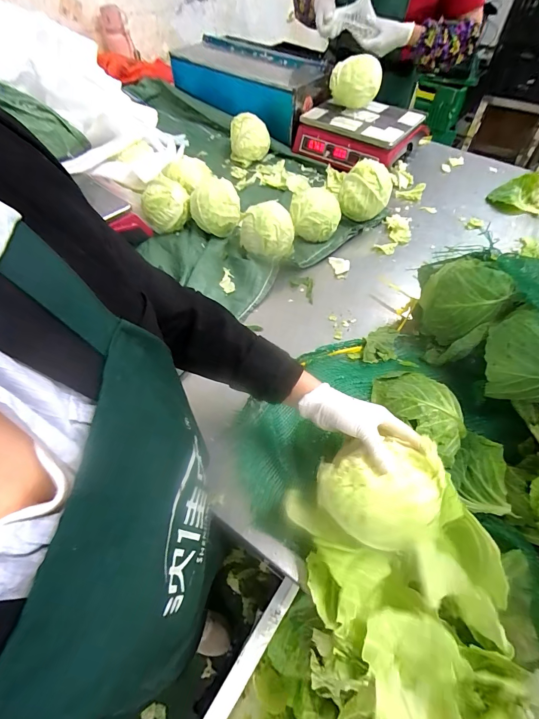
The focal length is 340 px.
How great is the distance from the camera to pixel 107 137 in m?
0.873

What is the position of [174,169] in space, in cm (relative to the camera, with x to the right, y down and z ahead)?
(-24.3, -48.5, 89.6)

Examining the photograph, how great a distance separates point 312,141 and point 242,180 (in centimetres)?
24.5

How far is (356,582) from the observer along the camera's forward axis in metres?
0.399

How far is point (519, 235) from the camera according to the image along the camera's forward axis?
88.1 centimetres

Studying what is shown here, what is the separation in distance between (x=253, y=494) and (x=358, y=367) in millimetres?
284

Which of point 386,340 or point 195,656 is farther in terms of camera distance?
point 195,656

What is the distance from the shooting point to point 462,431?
51.4 cm

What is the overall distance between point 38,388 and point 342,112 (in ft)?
3.995

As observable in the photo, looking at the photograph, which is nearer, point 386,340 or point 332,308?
point 386,340

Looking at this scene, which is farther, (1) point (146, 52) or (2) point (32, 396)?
(1) point (146, 52)

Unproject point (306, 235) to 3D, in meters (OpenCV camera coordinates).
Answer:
(0.088, -0.290, 0.817)

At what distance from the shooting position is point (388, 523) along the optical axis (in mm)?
357

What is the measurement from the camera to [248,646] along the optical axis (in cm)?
54.6

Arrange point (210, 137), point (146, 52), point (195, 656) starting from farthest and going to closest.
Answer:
point (146, 52) > point (210, 137) > point (195, 656)

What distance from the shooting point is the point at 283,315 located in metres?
0.722

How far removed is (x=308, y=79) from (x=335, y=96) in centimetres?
9.6

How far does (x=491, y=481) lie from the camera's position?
48.6 centimetres

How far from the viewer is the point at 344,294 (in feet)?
2.487

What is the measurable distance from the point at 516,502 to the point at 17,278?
1.977 ft

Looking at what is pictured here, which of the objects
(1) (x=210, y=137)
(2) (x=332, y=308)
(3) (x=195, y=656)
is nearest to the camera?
(2) (x=332, y=308)

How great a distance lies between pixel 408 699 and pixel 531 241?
3.146 ft

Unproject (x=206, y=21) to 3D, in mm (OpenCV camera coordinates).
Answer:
(-307, -1664, 1741)
